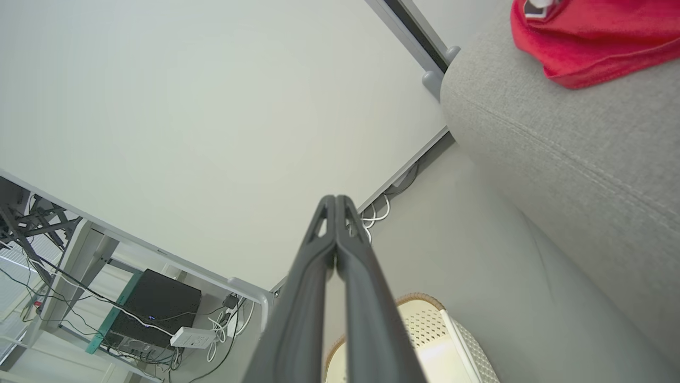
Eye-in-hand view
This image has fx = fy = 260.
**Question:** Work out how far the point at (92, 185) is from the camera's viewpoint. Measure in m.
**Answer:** 0.726m

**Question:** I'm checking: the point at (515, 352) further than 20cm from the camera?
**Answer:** yes

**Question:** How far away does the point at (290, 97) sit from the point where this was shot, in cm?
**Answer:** 66.4cm

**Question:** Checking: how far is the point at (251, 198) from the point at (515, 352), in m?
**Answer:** 0.728m

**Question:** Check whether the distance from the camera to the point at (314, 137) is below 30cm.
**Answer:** no

